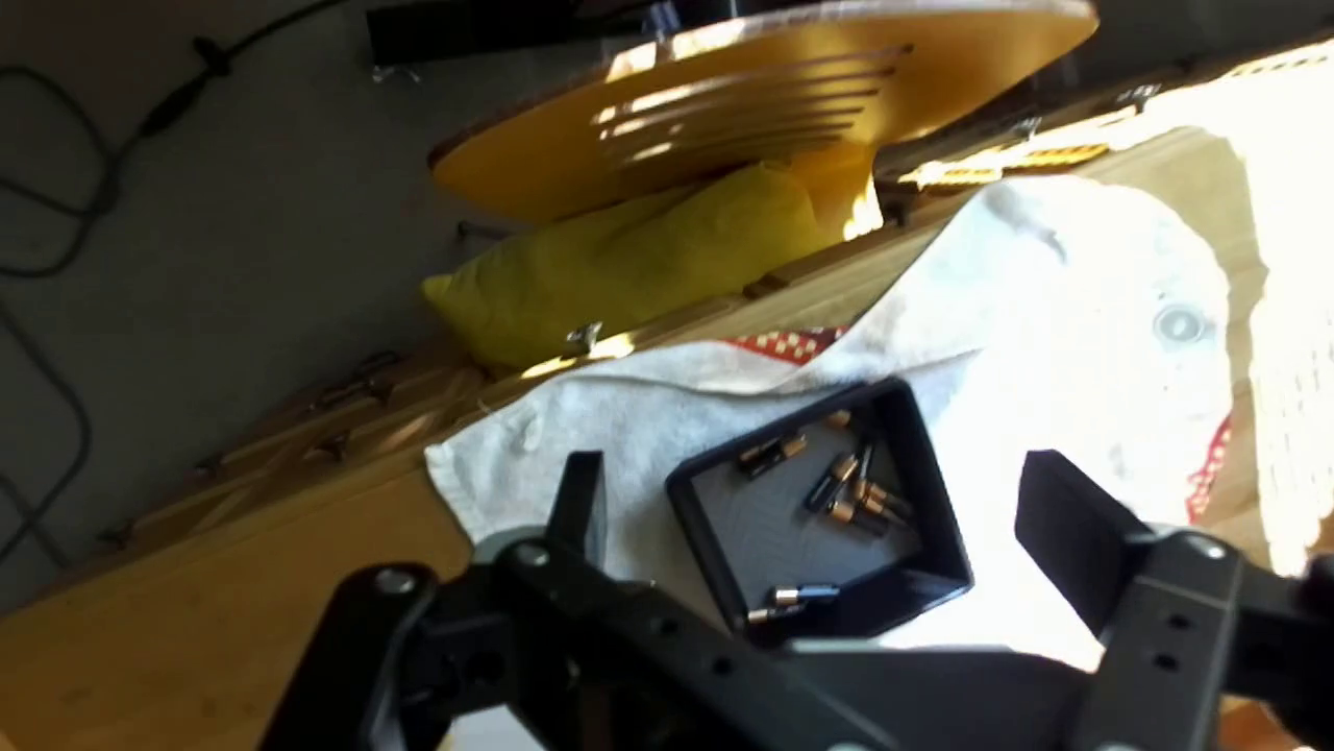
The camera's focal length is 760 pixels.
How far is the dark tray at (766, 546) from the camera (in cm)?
50.0
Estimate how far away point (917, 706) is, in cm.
8.7
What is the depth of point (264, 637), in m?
0.53
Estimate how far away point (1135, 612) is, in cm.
9.3
